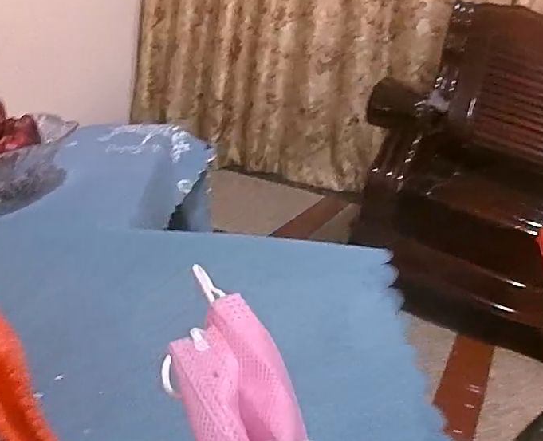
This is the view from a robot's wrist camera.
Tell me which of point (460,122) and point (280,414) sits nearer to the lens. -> Point (280,414).
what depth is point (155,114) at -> 2.57 meters.
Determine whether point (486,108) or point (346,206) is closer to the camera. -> Point (486,108).
